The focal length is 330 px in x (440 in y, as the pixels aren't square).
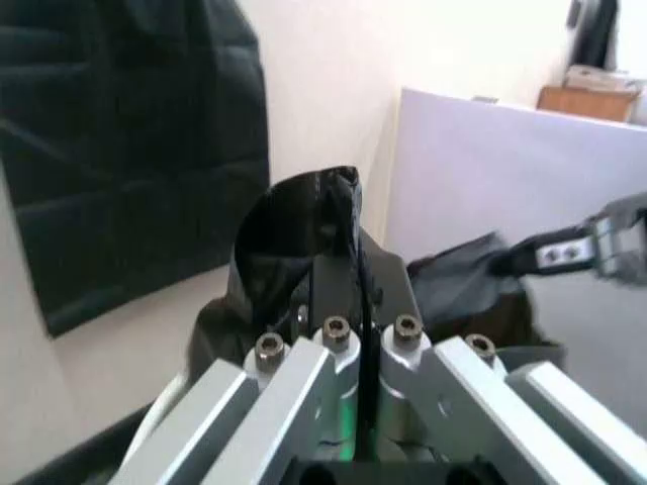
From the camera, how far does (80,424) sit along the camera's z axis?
46.9cm

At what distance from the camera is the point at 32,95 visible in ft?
1.038

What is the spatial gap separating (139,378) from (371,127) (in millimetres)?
576

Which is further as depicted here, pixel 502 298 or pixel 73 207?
pixel 73 207

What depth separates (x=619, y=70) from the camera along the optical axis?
156.2cm

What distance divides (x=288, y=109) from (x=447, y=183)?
373 mm

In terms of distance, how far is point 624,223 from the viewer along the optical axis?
184 mm

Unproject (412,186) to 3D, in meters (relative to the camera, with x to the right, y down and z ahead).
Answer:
(0.219, -0.105, 0.782)

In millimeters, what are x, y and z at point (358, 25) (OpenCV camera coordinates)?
(72, -316, 628)

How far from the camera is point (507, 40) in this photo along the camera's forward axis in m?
1.115

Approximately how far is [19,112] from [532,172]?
2.384ft

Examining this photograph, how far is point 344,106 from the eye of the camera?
0.654m

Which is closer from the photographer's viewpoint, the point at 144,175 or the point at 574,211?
the point at 144,175

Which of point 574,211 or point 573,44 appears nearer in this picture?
point 574,211

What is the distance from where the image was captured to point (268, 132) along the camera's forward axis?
520 mm

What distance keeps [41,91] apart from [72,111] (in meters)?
0.026

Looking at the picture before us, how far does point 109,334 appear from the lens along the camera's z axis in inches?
18.00

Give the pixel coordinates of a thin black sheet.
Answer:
[292, 232]
